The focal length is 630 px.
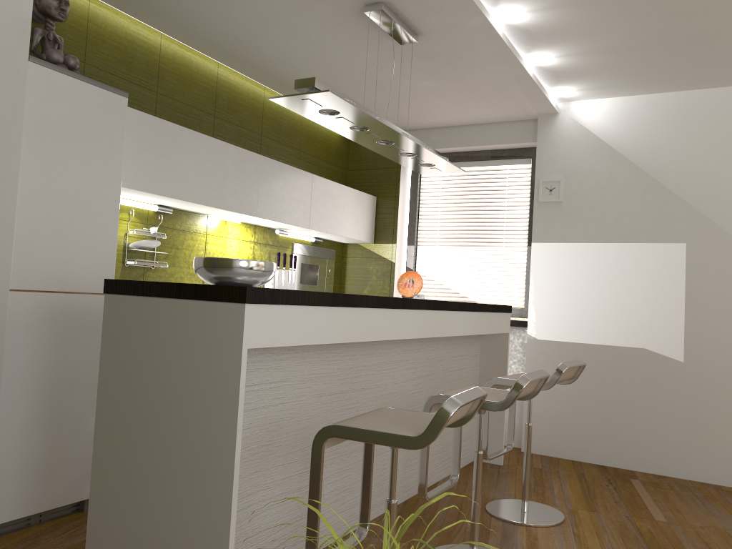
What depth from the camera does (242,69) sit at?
14.5 ft

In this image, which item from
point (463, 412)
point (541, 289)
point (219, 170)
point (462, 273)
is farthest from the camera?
point (462, 273)

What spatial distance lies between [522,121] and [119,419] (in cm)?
411

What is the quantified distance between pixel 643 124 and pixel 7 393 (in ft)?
14.4

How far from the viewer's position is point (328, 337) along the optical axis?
2414 millimetres

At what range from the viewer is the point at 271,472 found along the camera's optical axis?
2.47m

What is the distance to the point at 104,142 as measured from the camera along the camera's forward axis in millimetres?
3091

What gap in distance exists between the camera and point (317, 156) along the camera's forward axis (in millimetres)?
5556

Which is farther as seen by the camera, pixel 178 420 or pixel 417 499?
pixel 417 499

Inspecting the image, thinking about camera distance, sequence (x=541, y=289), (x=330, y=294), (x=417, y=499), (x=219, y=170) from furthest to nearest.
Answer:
(x=541, y=289) → (x=219, y=170) → (x=417, y=499) → (x=330, y=294)

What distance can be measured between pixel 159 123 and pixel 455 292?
3.02 m

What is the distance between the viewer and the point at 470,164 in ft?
18.4

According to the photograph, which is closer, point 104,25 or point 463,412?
point 463,412

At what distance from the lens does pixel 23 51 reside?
8.92ft

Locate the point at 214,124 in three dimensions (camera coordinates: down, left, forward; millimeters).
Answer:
(-1050, 1055, 4424)

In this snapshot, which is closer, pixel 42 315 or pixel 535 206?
pixel 42 315

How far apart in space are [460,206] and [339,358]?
122 inches

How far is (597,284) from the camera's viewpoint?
15.6ft

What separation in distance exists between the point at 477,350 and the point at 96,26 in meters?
3.18

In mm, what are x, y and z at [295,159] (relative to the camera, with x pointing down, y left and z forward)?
(-961, 586, 5279)

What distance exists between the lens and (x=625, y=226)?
4.70 m

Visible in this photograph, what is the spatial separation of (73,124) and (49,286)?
759mm

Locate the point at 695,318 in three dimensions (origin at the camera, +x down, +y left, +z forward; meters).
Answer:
(0.31, -2.31, 4.44)
